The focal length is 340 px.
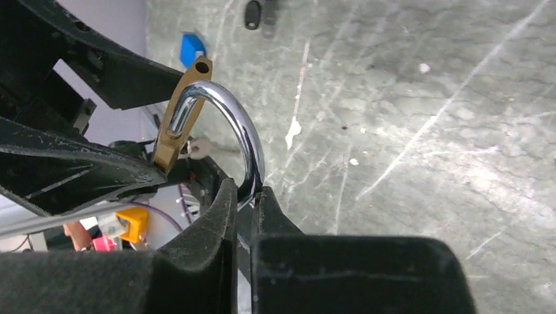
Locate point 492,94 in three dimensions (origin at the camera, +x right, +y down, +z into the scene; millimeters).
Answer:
(122, -36, 196)

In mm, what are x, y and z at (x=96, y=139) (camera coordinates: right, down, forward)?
(-417, -41, 772)

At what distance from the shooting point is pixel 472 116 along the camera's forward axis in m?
0.21

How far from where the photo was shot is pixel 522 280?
0.658 feet

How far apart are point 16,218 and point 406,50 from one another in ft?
1.68

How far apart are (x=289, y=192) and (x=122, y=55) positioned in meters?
0.22

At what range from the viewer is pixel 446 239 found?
234mm

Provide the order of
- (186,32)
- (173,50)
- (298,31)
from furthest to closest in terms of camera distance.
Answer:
(173,50)
(186,32)
(298,31)

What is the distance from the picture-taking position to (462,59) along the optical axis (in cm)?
20.5

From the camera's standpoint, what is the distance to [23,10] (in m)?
0.20

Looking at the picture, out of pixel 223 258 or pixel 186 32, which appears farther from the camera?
pixel 186 32

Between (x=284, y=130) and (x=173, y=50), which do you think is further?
(x=173, y=50)

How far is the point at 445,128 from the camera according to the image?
22.1 centimetres

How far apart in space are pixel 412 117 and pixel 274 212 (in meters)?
0.17

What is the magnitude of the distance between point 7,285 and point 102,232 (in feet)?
3.26

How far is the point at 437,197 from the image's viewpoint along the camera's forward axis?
0.23 meters

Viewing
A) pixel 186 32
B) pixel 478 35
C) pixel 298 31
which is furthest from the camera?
pixel 186 32

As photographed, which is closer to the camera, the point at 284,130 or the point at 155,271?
the point at 155,271

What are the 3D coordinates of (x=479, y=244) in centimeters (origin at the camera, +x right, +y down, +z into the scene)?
(12.5, 5.5, 21.7)

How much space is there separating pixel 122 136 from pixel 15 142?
2.261ft

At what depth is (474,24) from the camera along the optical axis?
0.646 feet

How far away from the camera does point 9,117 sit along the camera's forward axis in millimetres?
195

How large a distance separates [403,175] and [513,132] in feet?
0.25
